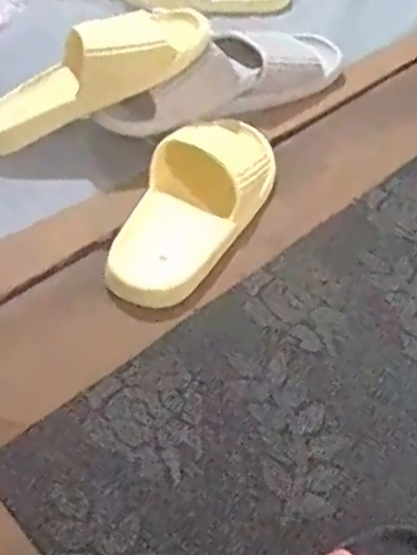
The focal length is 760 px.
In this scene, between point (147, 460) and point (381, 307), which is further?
point (381, 307)

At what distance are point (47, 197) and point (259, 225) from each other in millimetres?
208

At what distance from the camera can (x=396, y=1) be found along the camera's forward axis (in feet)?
3.420

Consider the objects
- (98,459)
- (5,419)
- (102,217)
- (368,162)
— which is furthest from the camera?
(368,162)

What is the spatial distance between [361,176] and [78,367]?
0.369 m

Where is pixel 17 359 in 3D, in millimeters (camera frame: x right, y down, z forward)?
(-155, 67, 626)

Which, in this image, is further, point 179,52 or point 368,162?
point 368,162

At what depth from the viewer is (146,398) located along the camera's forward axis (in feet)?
1.935

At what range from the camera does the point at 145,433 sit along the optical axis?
0.570 meters

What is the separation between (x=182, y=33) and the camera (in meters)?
0.713

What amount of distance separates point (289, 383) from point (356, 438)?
0.067 metres

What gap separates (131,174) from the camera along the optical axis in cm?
74.7

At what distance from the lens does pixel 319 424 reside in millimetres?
578

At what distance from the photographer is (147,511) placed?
20.67 inches

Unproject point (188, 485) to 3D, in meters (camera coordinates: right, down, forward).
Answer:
(-0.013, 0.145, 0.539)

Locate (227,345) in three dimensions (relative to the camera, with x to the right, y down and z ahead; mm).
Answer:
(15, 55, 627)

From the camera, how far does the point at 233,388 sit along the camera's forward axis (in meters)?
0.599

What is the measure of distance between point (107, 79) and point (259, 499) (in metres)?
0.414

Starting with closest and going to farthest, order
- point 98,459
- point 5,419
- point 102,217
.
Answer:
point 98,459 < point 5,419 < point 102,217

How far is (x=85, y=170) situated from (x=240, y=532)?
385mm

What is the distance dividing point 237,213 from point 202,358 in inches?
5.86

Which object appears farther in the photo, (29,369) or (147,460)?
(29,369)

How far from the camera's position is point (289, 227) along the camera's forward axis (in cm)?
73.5
